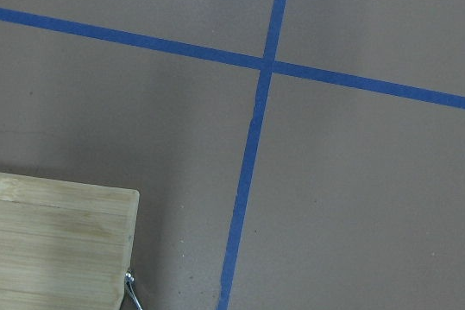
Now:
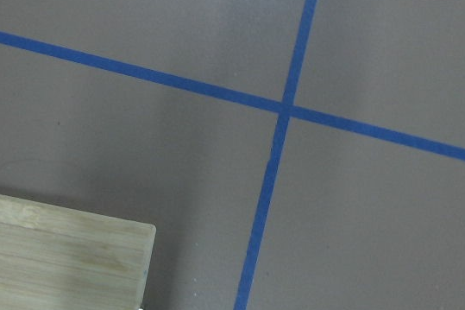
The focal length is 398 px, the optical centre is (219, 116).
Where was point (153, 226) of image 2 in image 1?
[136, 191]
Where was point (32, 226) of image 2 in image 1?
[10, 198]
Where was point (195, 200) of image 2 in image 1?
[178, 164]
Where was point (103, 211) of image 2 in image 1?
[84, 180]
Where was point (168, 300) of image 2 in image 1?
[156, 265]
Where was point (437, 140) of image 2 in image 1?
[424, 89]
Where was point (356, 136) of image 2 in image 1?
[341, 89]
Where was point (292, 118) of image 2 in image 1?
[274, 74]
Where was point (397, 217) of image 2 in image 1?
[385, 169]
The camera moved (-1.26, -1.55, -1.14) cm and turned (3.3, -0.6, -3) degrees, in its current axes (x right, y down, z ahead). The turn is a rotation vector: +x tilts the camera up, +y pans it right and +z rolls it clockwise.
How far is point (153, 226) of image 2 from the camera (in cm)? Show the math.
Same point in image 1: (136, 191)
Lens distortion: small
Corrected for the turn = (136, 191) rotated by (-3.3, 0.6, 3) degrees = (135, 210)
Shift in x = 135 - 153 = -18 px
Pixels from centre = 135 - 219 = -84 px
Depth = (focal length * move right - pixels from centre * move ahead) / shift = (398 * (-1.26) - (-84) * (-1.14)) / (-18) = (-501.48 - 95.76) / (-18) = -597.24 / (-18) = 33.2 cm
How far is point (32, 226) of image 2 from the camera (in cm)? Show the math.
Same point in image 1: (10, 198)
Lens distortion: small
Corrected for the turn = (10, 198) rotated by (-3.3, 0.6, 3) degrees = (8, 211)
Shift in x = 8 - 32 = -24 px
Pixels from centre = 8 - 219 = -211 px
Depth = (focal length * move right - pixels from centre * move ahead) / shift = (398 * (-1.26) - (-211) * (-1.14)) / (-24) = (-501.48 - 240.54) / (-24) = -742.02 / (-24) = 30.9 cm
